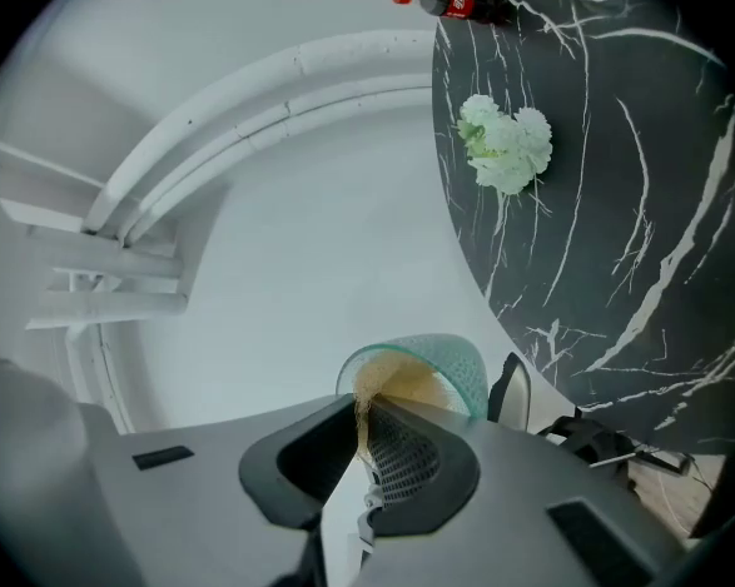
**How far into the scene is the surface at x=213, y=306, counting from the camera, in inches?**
Roughly 29.3 inches.

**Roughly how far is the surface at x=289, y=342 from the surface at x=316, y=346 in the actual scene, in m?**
0.113 meters or so.

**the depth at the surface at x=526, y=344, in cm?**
It's roughly 34.7 centimeters from the lens.

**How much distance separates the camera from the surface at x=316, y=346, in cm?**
That's 71.2 centimeters.

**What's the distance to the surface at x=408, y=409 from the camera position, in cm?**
8.3 centimeters.

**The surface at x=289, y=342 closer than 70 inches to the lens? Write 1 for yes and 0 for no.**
1

